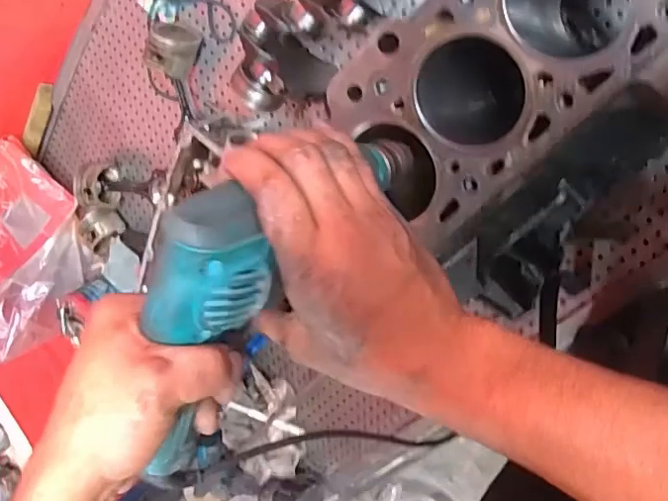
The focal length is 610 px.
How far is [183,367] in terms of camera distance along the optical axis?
26.0 centimetres

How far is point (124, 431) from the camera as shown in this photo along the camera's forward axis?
0.25 m

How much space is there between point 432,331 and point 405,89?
17.0cm

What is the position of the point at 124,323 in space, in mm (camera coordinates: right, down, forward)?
(-100, 31, 276)

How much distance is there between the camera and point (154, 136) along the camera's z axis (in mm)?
866

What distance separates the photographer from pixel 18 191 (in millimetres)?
944

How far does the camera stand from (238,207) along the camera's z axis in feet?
0.87

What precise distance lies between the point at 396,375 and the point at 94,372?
5.60 inches

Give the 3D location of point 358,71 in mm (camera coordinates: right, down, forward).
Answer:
(13, -119, 393)

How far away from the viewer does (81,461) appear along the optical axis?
24.5 centimetres

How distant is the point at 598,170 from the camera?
48.8 centimetres

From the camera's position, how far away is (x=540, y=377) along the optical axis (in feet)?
0.83

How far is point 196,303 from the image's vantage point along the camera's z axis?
26.5cm

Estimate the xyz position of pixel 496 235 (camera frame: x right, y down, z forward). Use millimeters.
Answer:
(151, -15, 556)
